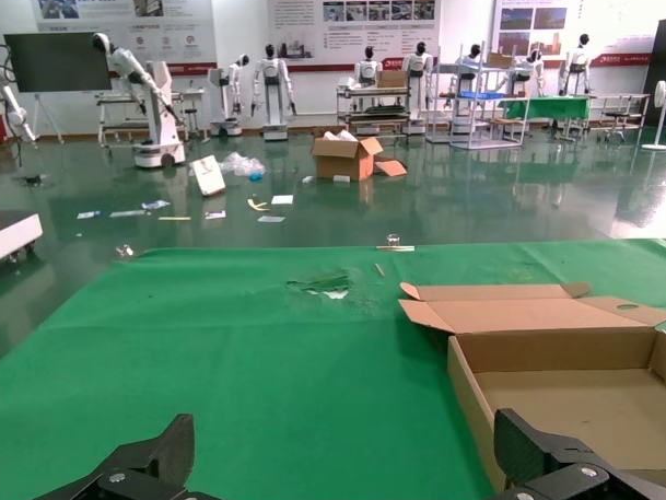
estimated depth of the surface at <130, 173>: 443.5 centimetres
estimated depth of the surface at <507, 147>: 525.2 centimetres
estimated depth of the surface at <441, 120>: 581.8 centimetres
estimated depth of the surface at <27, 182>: 416.1 centimetres
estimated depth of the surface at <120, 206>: 345.1 centimetres
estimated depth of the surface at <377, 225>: 304.6 centimetres
